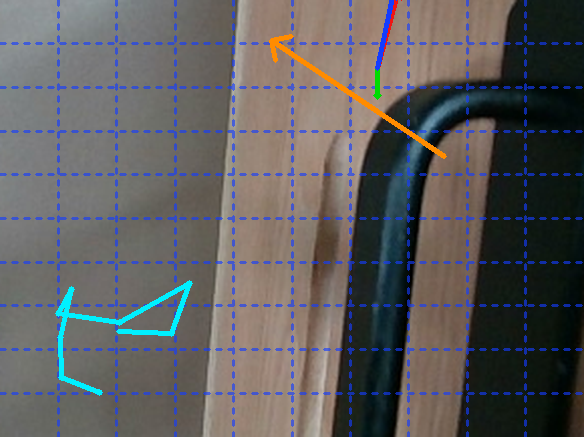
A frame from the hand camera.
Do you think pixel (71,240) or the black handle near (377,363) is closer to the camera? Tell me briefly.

The closer one is the black handle near (377,363).

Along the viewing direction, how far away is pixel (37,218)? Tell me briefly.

Depth: 14.3 inches.

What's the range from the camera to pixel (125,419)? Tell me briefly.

Somewhere near 15.5 inches.

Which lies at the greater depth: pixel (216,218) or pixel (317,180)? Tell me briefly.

Pixel (216,218), by depth.

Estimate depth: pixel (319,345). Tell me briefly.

Somewhere near 10.1 inches.

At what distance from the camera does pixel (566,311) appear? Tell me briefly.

The depth is 5.5 inches.

